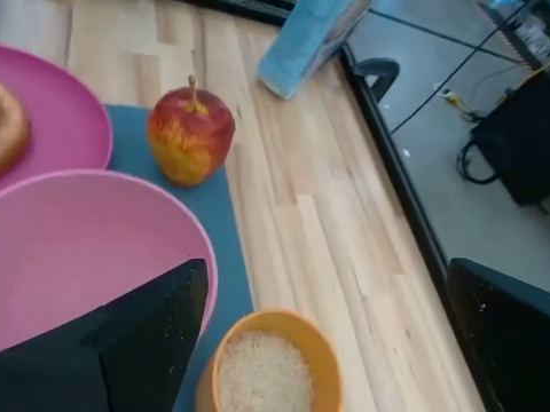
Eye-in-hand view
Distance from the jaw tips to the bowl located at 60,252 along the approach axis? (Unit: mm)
That'd be 140 millimeters.

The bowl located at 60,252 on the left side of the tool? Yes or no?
yes

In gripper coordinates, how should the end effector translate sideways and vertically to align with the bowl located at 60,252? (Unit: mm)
It's 181 millimeters to the left and 66 millimeters down.

